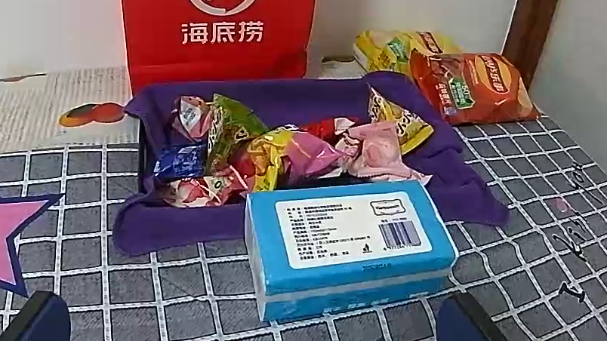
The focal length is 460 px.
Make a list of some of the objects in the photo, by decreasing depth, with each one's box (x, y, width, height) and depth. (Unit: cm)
1. yellow snack bag: [353, 30, 108, 45]; 63.1 cm
2. red snack bag: [409, 49, 130, 75]; 55.4 cm
3. colorful snack packet: [368, 88, 65, 66]; 49.7 cm
4. colorful snack packet: [174, 96, 39, 45]; 46.4 cm
5. colorful snack packet: [346, 121, 85, 62]; 45.5 cm
6. colorful snack packet: [153, 142, 53, 38]; 43.2 cm
7. colorful snack packet: [159, 168, 87, 39]; 42.4 cm
8. colorful snack packet: [206, 94, 61, 79]; 41.8 cm
9. colorful snack packet: [244, 127, 50, 65]; 41.2 cm
10. colorful snack packet: [285, 129, 61, 53]; 40.9 cm
11. purple cloth: [113, 72, 395, 183]; 38.0 cm
12. blue tissue pack: [245, 181, 212, 140]; 32.9 cm

